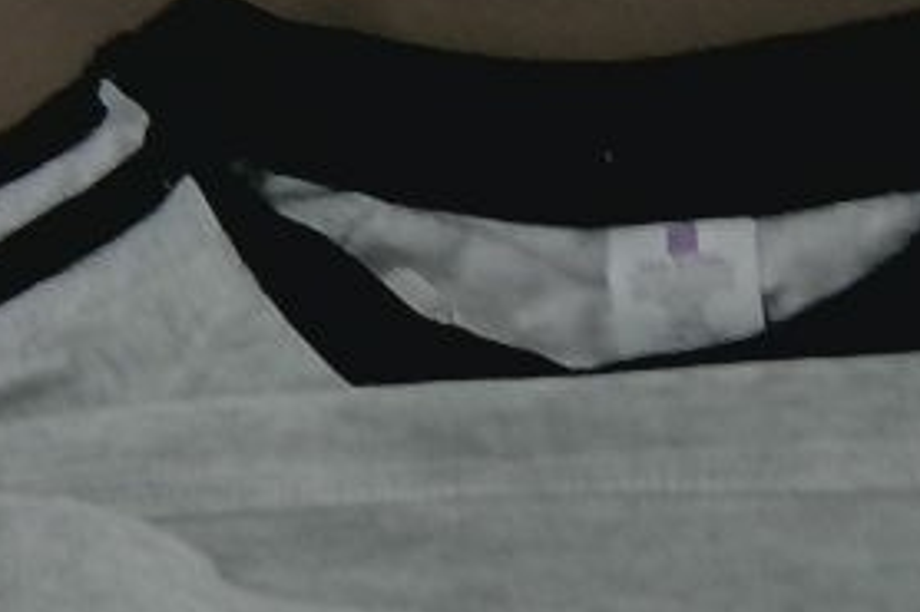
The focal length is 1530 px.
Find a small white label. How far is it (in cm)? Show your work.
Location: (683, 282)
Endpoints: (610, 291), (758, 279)
Size in the image = sqrt((758 - 610)^2 + (291 - 279)^2) = 148 px
Real size: about 2.6 cm
Distance from the camera = focal length * real size / size in the image = 1530 * 2.6 / 148 = 26.9 cm
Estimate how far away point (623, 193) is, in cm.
26.8
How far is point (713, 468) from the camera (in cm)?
26.3
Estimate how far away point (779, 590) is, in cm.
26.1
